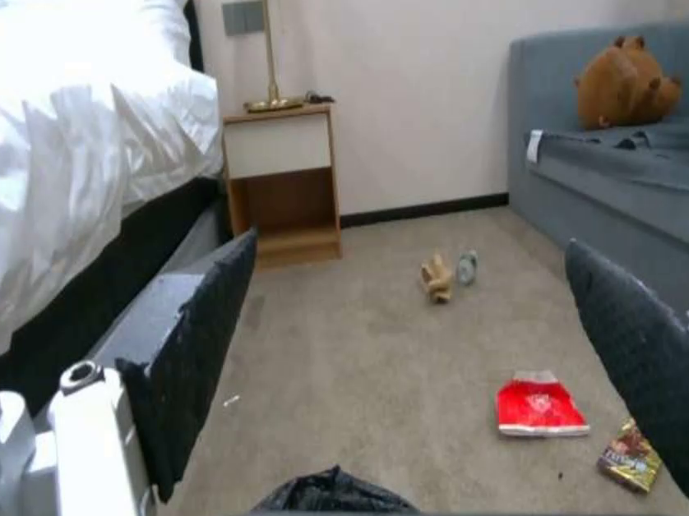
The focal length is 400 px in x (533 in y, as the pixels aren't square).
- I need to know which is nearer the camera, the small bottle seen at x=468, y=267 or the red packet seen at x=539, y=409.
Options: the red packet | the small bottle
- the red packet
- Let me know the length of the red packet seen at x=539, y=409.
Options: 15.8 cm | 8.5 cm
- 15.8 cm
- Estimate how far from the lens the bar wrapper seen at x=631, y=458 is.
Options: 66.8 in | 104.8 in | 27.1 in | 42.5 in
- 27.1 in
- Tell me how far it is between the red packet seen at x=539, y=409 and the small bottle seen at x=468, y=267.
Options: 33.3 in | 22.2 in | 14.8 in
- 22.2 in
